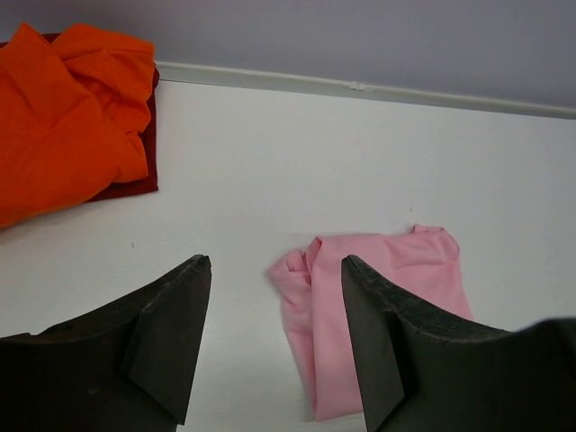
Q: What distance is the orange t-shirt at <63, 116> from the camera at?
[1] 15.1 in
[2] 22.6 in
A: [1] 15.1 in
Q: depth of the pink t-shirt at <396, 270>
[1] 17.1 in
[2] 31.0 in
A: [1] 17.1 in
Q: Which is more close to camera, the spot at pixel <292, 76> or the spot at pixel <40, 216>?
[1] the spot at pixel <40, 216>
[2] the spot at pixel <292, 76>
A: [1] the spot at pixel <40, 216>
Q: what is distance of the spot at pixel <188, 81> to the camera
[1] 19.8 in
[2] 69.4 in
[3] 45.7 in
[4] 30.0 in
A: [1] 19.8 in
